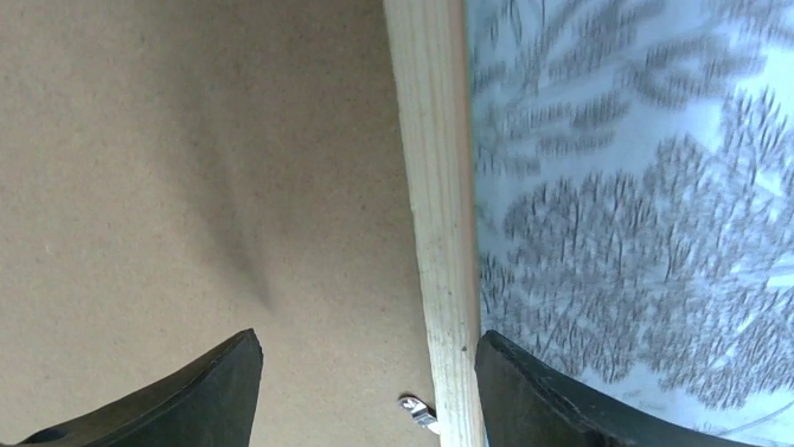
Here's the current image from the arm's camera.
<question>How big is the gap between the gripper tips and the metal clip @ column 424, row 419? Roughly is fine.</question>
<answer>5 centimetres.</answer>
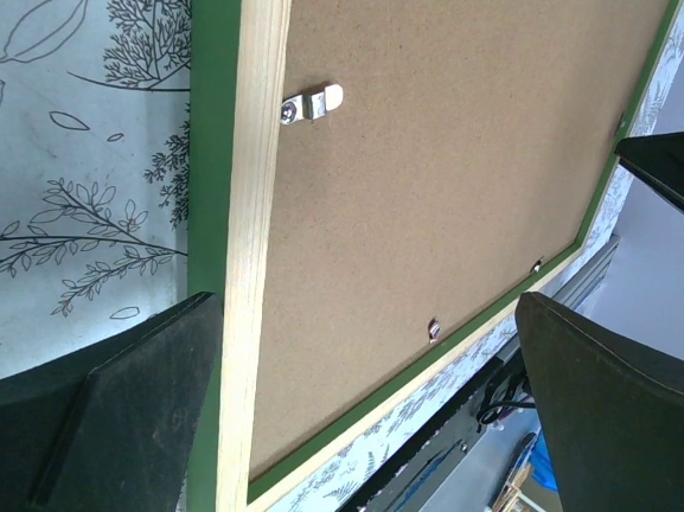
<question>How big is the gap between the gripper tips and the metal clip @ column 307, row 106? Roughly is fine.</question>
<answer>6 centimetres.</answer>
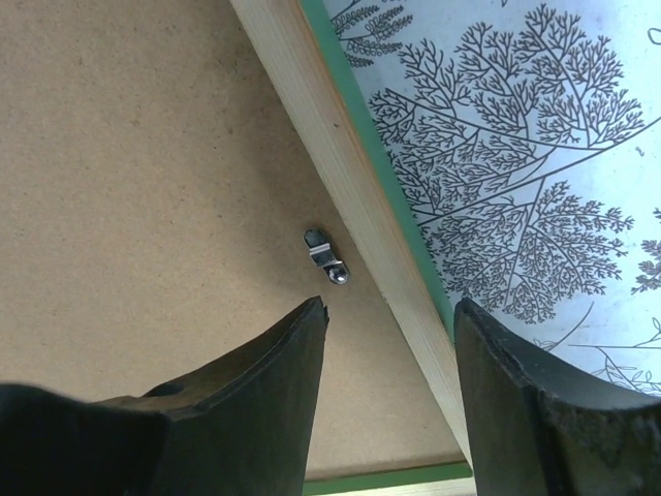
<question>How big is the gap between the gripper tips and the small metal clip? Roughly is fine.</question>
<answer>3 centimetres.</answer>
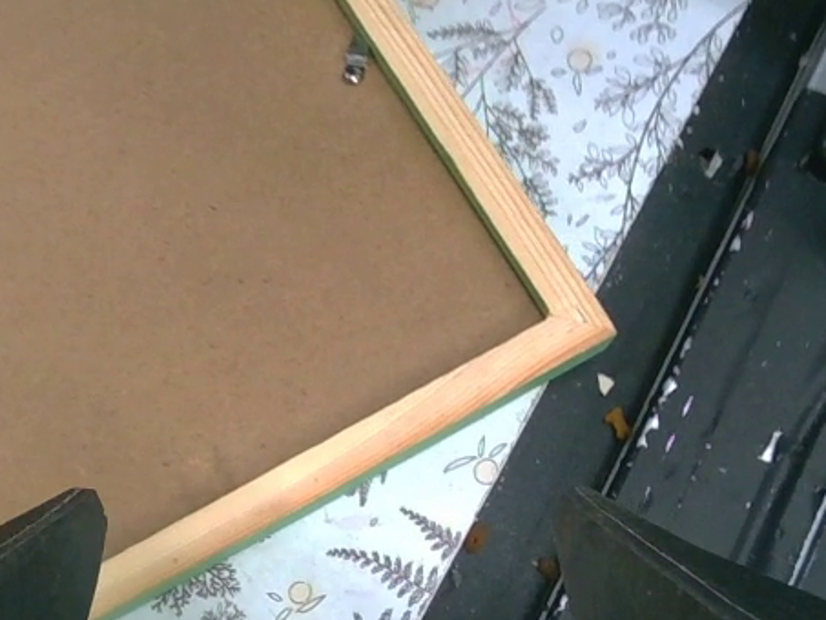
<question>How big is the gap between the gripper tips and the backing board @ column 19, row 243? Roughly is fine.</question>
<answer>19 centimetres.</answer>
